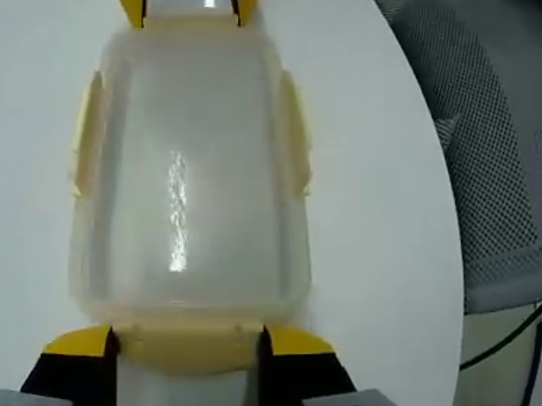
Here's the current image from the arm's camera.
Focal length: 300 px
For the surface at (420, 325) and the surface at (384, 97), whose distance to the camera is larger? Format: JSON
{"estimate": "surface at (384, 97)"}
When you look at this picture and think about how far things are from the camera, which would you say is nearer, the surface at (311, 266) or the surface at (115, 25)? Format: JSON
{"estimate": "surface at (311, 266)"}
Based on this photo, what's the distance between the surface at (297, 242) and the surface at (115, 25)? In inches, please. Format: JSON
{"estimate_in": 8.5}
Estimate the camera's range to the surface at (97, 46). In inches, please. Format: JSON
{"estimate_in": 7.0}
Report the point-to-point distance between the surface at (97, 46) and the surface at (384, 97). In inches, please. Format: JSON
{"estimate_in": 8.8}
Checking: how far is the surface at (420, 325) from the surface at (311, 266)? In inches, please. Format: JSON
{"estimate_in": 3.4}
